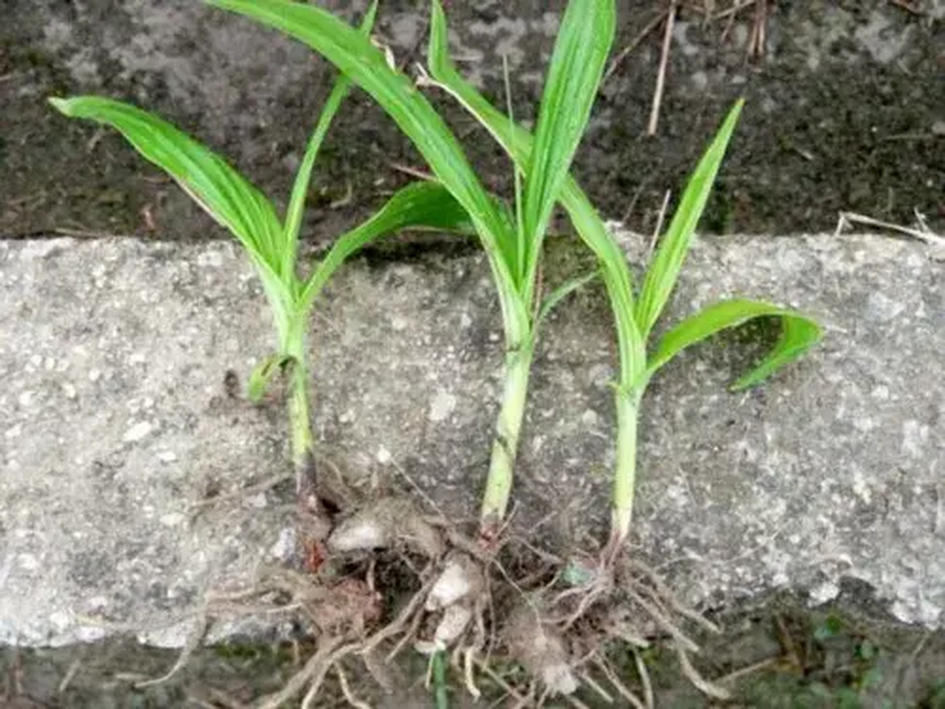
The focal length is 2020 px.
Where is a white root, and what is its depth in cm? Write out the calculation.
Position in the image: (386, 530)
Opposite edges: (331, 534), (435, 530)
Span in the image = √((435 − 331)² + (534 − 530)²) = 104 px
True span ≈ 3.3 cm
Distance from the camera = focal length × true span / span in the image = 2020 × 3.3 / 104 = 64.1 cm
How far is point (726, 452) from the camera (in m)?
0.671
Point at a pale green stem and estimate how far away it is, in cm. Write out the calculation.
Position in the image: (505, 439)
Opposite edges: (488, 534), (522, 346)
Span in the image = √((522 − 488)² + (534 − 346)²) = 191 px
True span ≈ 6.1 cm
Distance from the camera = focal length × true span / span in the image = 2020 × 6.1 / 191 = 64.5 cm
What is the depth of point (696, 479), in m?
0.669
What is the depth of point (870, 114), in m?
0.748
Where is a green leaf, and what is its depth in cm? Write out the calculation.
Position in the image: (683, 227)
Opposite edges: (641, 331), (738, 101)
Span in the image = √((738 − 641)² + (331 − 101)²) = 250 px
True span ≈ 7.9 cm
Distance from the camera = focal length × true span / span in the image = 2020 × 7.9 / 250 = 63.8 cm
